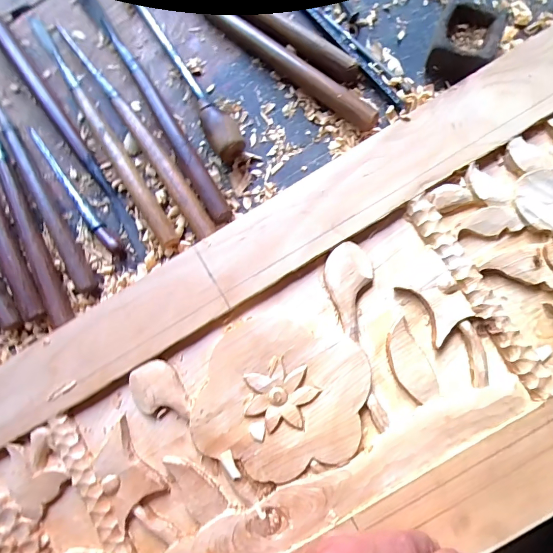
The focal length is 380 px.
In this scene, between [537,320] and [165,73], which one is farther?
[165,73]

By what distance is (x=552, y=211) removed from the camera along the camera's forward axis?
0.791ft

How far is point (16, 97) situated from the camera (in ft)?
1.13

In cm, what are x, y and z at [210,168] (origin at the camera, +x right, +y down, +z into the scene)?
(-5.6, -9.2, 32.1)

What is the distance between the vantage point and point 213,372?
0.25m

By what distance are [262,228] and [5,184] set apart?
24.3 cm

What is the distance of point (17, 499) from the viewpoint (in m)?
0.25

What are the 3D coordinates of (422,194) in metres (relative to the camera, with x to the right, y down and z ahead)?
(0.097, -0.054, 0.249)

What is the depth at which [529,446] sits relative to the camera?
0.23 m

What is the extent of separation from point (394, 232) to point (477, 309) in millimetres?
72

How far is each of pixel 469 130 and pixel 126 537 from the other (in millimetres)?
351

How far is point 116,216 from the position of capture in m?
0.33

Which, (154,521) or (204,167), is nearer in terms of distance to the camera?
(154,521)

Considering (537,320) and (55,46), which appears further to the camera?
(55,46)

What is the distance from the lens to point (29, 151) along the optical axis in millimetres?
333

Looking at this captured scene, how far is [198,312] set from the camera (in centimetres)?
25.1

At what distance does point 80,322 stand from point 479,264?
0.27 meters

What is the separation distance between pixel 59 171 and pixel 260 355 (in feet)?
0.80

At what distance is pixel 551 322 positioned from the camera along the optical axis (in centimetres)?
24.0

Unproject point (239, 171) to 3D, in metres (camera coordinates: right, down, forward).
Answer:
(-0.031, -0.089, 0.318)

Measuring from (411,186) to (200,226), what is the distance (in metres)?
0.16
